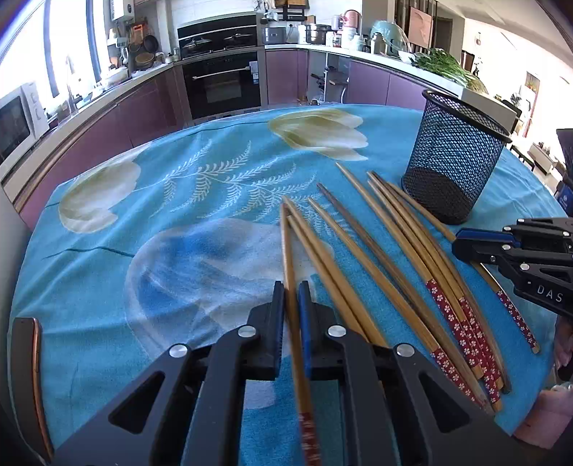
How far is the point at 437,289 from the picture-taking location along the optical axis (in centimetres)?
11.9

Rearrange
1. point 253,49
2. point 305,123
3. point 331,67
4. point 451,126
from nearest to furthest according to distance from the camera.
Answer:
point 451,126, point 305,123, point 331,67, point 253,49

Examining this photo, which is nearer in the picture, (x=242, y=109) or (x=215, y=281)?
(x=215, y=281)

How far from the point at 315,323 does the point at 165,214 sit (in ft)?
0.502

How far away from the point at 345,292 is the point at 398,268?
0.140 feet

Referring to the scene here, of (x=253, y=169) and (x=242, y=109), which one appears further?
(x=242, y=109)

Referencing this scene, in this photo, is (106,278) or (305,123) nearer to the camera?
(106,278)

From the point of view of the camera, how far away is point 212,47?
155.2 centimetres

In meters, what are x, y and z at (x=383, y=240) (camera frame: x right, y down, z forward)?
(0.070, 0.005, 0.151)

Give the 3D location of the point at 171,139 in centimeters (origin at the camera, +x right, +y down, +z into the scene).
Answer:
(-14.5, -11.7, 23.5)

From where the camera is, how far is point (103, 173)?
0.694 feet

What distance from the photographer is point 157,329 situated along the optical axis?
0.359 ft

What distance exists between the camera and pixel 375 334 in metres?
0.106

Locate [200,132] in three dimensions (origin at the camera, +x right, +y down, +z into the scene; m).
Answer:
(-0.105, -0.122, 0.239)

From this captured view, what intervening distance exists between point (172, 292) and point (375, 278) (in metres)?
0.128

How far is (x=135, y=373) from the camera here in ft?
0.292

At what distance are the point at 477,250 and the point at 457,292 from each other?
0.034 m

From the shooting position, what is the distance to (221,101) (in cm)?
193.4

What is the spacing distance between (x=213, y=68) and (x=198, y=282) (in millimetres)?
2300

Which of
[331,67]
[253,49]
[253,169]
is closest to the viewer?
[253,169]

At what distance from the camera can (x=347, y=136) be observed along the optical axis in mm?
251

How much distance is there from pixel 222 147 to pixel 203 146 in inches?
0.89

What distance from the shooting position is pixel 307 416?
0.080m
